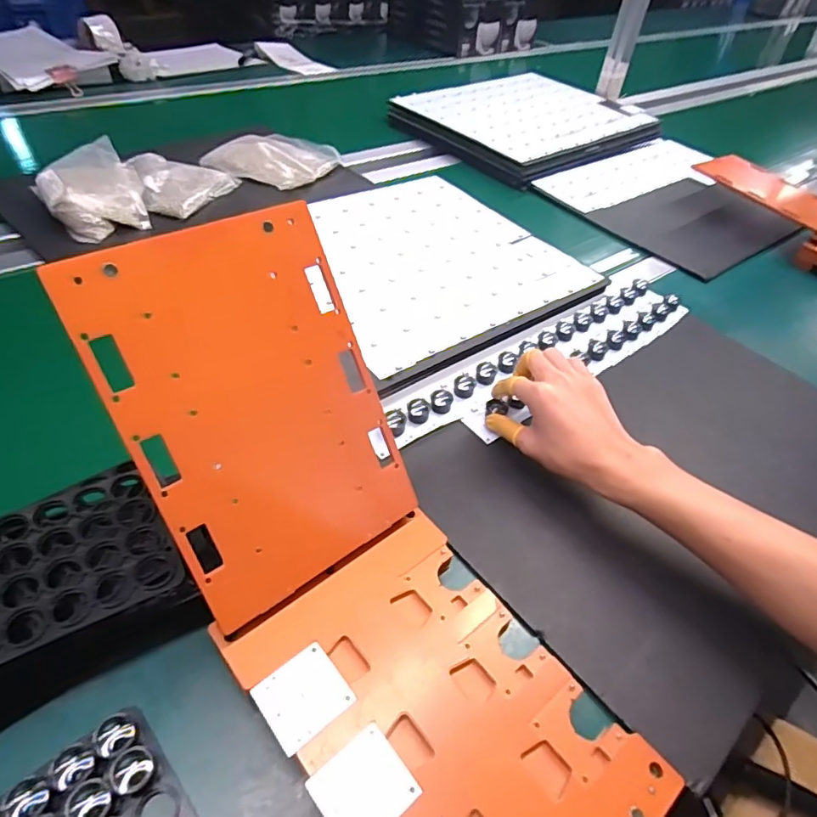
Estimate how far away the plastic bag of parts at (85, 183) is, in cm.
72.9
